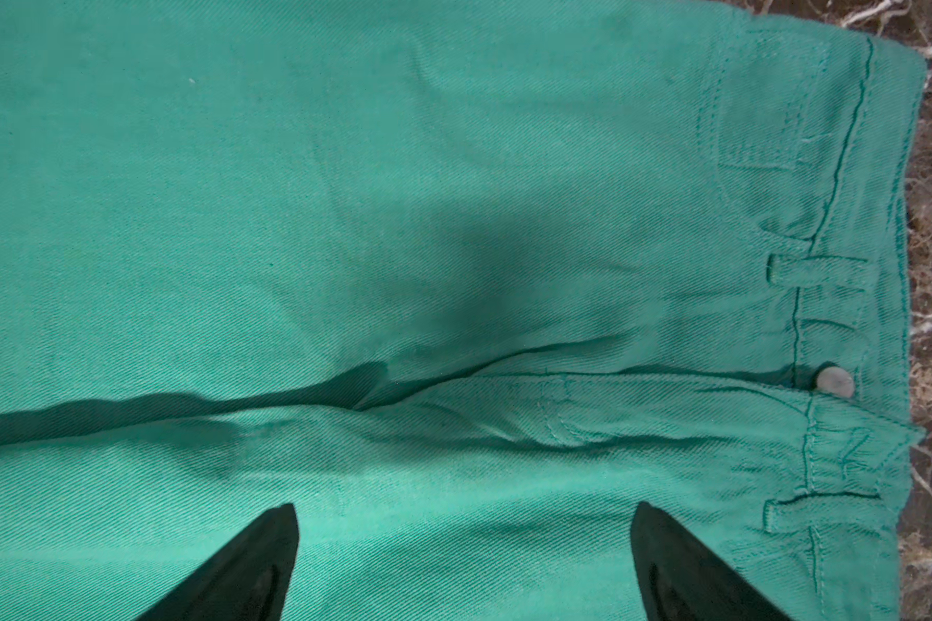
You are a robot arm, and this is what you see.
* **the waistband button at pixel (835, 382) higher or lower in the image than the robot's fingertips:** higher
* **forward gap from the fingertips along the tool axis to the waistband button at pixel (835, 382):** 8.2 cm
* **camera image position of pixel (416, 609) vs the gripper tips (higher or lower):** lower
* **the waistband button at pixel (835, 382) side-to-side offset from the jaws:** 18.6 cm right
